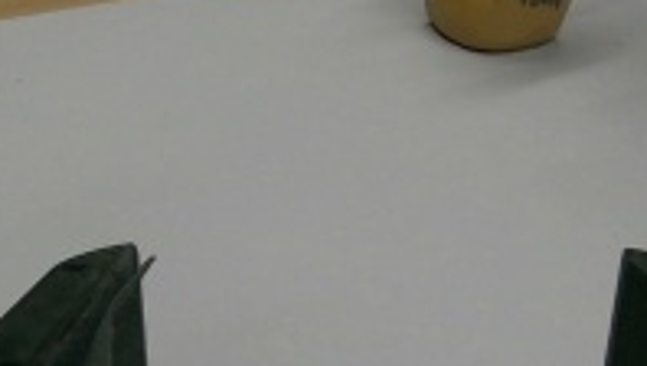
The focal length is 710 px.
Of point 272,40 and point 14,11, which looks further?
point 14,11

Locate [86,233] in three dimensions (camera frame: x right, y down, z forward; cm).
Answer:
(-8.7, 1.9, 25.9)

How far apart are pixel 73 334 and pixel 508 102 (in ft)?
1.102

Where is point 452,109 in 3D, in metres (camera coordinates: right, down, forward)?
(0.065, -0.036, 0.367)

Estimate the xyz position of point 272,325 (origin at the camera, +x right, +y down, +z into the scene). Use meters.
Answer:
(-0.017, 0.047, 0.229)

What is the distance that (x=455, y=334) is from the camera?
234 millimetres

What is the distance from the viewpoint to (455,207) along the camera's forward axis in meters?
0.296

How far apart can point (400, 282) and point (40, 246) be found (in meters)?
0.129

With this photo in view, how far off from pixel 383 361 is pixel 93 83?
8.53 inches

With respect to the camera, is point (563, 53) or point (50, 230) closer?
point (50, 230)

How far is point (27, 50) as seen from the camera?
1.242 feet

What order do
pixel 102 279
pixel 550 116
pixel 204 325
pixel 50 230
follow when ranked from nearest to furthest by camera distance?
1. pixel 102 279
2. pixel 204 325
3. pixel 50 230
4. pixel 550 116

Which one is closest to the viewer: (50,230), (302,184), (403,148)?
(50,230)

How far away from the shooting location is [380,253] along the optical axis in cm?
26.6

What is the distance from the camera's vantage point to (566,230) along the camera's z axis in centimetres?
29.0

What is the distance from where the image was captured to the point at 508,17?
413 millimetres

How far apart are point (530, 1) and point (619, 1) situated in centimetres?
15.1

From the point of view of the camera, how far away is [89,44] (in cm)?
39.3

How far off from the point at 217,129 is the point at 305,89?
6.1cm

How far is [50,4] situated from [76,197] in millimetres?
245

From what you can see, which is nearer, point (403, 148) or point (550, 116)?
point (403, 148)

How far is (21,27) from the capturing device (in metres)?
0.401

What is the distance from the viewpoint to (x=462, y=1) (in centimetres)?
41.6
